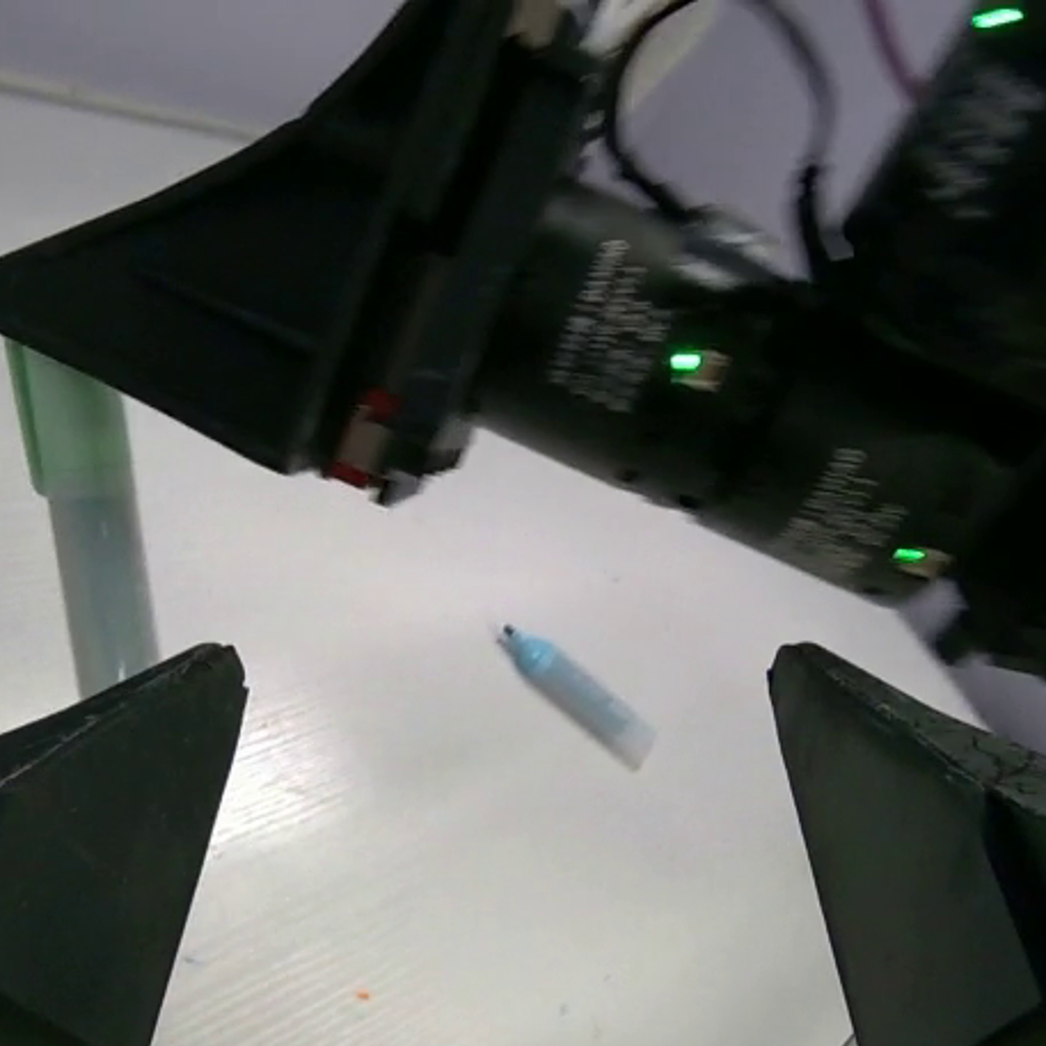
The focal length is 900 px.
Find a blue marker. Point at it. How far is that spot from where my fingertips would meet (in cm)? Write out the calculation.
Where the fingertips would meet: pixel (504, 660), depth ≈ 14.9 cm
Blue marker: pixel (550, 674), depth ≈ 48.1 cm
Ahead = object depth − fingertip depth = 48.1 − 14.9 = 33.2 cm
Right of the fingertips ≈ 1.2 cm
Down from the fingertips ≈ 4.4 cm
Distance = √(ahead² + right² + down²) = √(33.2² + 1.2² + 4.4²) = 33.5 cm
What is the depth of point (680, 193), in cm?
92.2
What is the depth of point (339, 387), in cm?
16.7
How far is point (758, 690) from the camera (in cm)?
59.2
